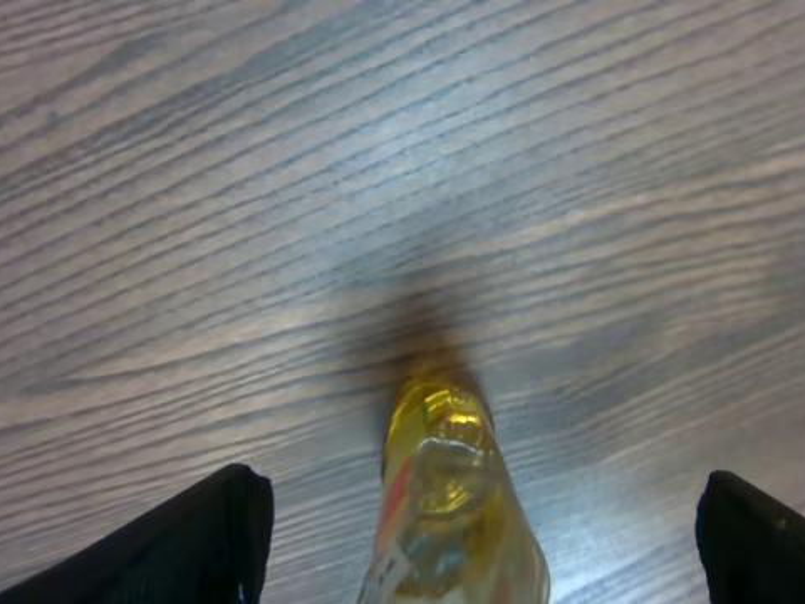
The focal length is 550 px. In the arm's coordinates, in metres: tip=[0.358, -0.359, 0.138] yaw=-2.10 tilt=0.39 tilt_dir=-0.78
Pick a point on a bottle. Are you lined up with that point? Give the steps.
Bottle: at (460, 554)
Going straight down, the gripper lands at: (442, 352)
Error right in the image ~ 0.000 m
Error up in the image ~ -0.032 m
Image right, in the arm's axes = (cos(yaw), sin(yaw)) = (cos(-2.10), sin(-2.10)) = (-0.505, -0.863)
Image up, in the arm's axes = (-sin(yaw), cos(yaw)) = (0.863, -0.505)
Move = error right * image right + error up * image up = 0.000 * (-0.505, -0.863) + (-0.032) * (0.863, -0.505) = (-0.028, 0.016) m
Goal = tip + move = (0.358, -0.359) + (-0.028, 0.016) = (0.330, -0.343) m
Length of the move = sqrt((-0.028)**2 + 0.016**2) = 0.032 m
Lined up (within 0.02 m)? 0.032 >= 0.02, so no
